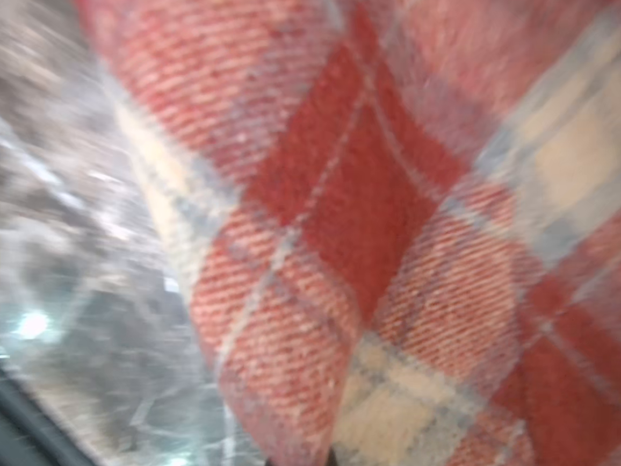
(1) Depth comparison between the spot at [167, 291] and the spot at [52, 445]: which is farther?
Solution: The spot at [52, 445].
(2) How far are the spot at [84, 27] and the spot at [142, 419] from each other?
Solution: 14.1 centimeters.
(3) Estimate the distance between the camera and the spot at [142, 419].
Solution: 14.9 centimeters.
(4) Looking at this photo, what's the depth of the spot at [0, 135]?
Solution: 13.6 centimeters.
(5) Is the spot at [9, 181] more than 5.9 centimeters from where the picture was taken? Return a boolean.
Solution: True
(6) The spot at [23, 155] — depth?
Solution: 13.6 centimeters.
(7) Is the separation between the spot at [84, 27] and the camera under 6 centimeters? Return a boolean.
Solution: False
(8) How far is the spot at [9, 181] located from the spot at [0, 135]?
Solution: 1.6 centimeters.
